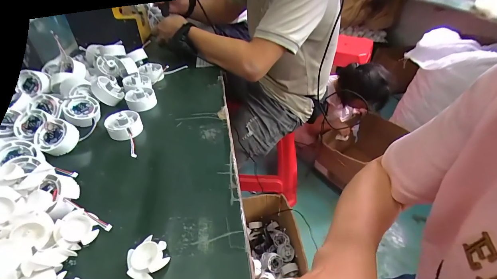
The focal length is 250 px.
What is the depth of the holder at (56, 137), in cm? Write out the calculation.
Edges: (34, 137), (79, 137)
Actual size ≈ 7.2 cm
Size in pixels = 79 - 34 = 45 px
Depth = focal length · actual size / size in pixels = 250 · 7.2 / 45 = 40.0 cm
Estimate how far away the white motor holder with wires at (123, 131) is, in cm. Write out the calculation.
Edges: (132, 110), (132, 157)
Actual size ≈ 7.6 cm
Size in pixels = 157 - 110 = 47 px
Depth = focal length · actual size / size in pixels = 250 · 7.6 / 47 = 40.4 cm
